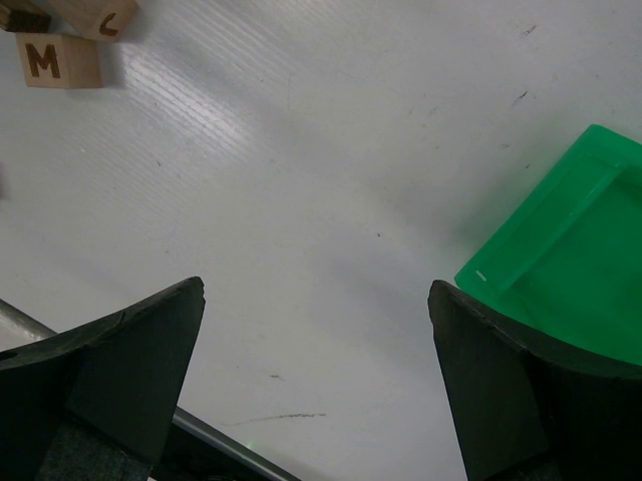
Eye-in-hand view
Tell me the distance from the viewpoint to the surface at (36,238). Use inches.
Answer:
12.3
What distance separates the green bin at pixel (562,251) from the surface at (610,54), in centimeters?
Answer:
12.2
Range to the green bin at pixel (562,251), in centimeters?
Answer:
26.7
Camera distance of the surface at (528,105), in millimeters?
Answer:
238
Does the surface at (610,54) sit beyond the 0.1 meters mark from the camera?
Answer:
yes
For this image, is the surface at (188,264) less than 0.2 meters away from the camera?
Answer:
no
